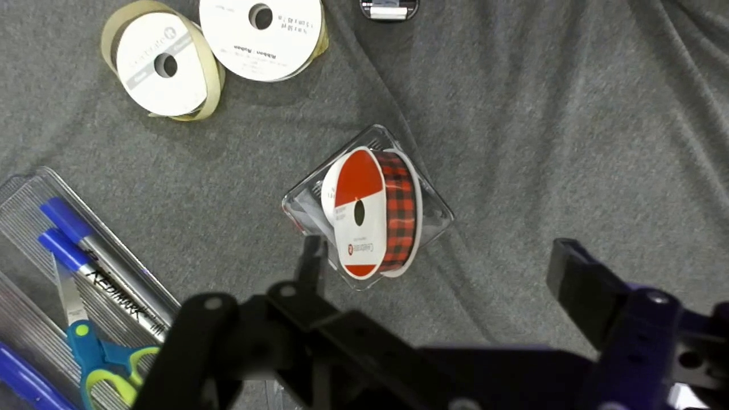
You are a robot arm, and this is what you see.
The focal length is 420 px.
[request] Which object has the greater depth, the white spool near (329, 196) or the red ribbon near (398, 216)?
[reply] the white spool
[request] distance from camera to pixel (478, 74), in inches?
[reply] 14.5 inches
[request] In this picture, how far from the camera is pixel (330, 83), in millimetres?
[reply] 370 millimetres
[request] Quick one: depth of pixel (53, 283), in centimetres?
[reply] 41.0 centimetres
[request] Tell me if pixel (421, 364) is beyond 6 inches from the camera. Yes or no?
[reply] no
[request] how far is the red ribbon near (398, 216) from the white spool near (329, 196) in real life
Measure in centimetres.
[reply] 10.8 centimetres
